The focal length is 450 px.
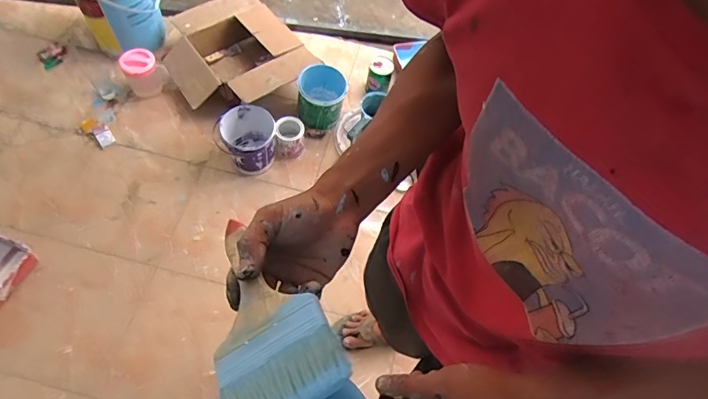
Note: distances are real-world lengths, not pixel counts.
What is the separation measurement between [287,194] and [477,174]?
1.318m

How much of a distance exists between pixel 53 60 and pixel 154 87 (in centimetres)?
53.1

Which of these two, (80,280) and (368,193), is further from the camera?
(80,280)

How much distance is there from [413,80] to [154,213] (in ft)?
4.230

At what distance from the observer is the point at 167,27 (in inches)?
70.74

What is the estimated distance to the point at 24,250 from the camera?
1419mm

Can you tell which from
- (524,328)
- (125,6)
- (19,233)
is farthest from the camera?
(125,6)

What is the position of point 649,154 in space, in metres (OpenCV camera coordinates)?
(0.145, -0.022, 0.221)

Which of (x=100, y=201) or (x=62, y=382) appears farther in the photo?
(x=100, y=201)

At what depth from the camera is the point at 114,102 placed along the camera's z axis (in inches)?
67.74

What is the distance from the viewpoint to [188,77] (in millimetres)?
1701

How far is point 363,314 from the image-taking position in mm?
1390

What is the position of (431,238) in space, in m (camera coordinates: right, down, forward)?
(0.087, 0.044, 0.506)

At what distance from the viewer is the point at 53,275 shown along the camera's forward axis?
1388 millimetres

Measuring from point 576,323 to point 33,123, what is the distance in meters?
1.918

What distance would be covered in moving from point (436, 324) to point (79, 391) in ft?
3.873

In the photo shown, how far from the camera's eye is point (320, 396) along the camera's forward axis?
0.307 metres

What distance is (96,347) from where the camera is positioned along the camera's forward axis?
1313mm

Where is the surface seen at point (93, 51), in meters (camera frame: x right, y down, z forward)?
(-1.084, -0.613, 1.870)

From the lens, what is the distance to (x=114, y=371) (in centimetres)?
129.1

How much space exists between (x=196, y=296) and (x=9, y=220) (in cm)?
67.8

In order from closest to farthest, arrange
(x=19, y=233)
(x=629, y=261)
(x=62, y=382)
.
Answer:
(x=629, y=261) < (x=62, y=382) < (x=19, y=233)

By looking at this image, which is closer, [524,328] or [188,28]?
[524,328]
